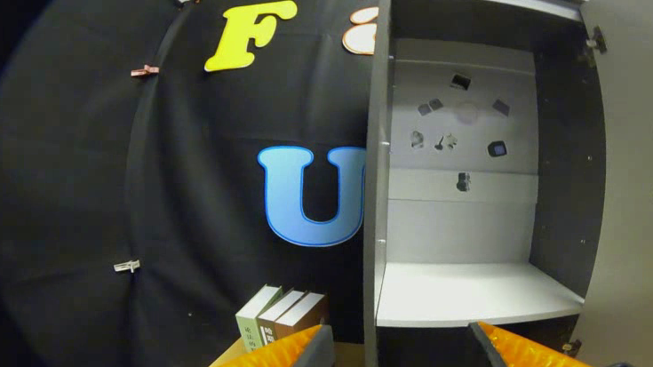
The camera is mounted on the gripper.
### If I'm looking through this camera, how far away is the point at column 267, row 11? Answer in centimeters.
~82.8 centimeters

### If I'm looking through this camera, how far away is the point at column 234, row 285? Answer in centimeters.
~84.7 centimeters

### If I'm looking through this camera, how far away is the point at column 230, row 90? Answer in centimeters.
~84.7 centimeters

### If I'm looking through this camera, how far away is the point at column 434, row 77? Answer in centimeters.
~61.4 centimeters

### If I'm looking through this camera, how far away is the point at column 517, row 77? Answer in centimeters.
~54.7 centimeters

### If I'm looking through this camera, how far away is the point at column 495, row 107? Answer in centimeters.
~56.8 centimeters

